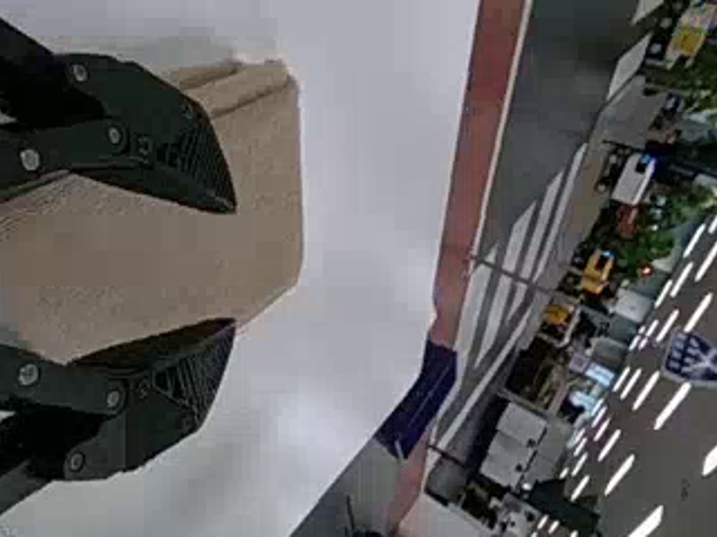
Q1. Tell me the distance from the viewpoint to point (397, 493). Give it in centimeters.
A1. 511.1 cm

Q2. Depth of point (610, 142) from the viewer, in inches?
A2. 246.5 in

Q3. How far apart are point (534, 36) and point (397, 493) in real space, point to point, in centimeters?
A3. 447.1 cm

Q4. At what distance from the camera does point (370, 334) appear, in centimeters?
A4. 67.2 cm

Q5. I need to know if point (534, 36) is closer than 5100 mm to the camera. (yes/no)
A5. Yes

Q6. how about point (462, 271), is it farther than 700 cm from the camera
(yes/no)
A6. No

